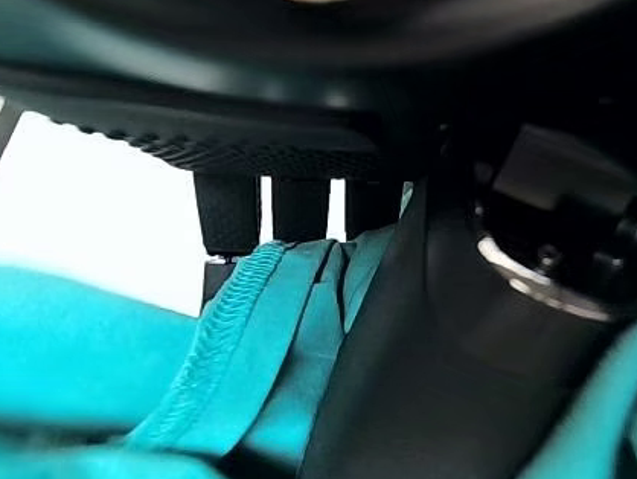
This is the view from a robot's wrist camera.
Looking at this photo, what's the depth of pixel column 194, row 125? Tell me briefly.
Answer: Pixel column 194, row 125 is at a depth of 0.072 meters.
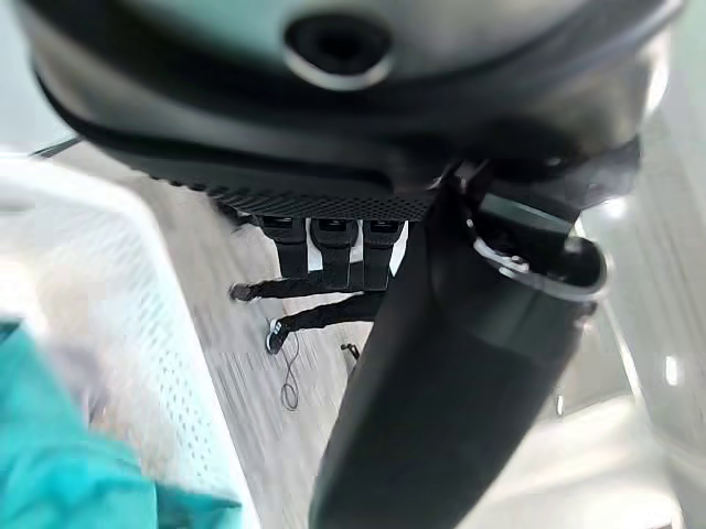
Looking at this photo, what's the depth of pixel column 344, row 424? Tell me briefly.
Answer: Pixel column 344, row 424 is at a depth of 0.082 meters.
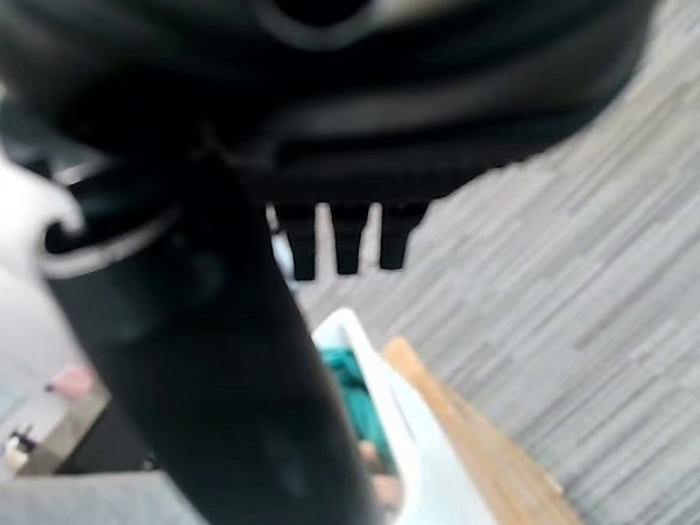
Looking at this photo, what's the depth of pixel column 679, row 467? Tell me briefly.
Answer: Pixel column 679, row 467 is at a depth of 0.529 meters.
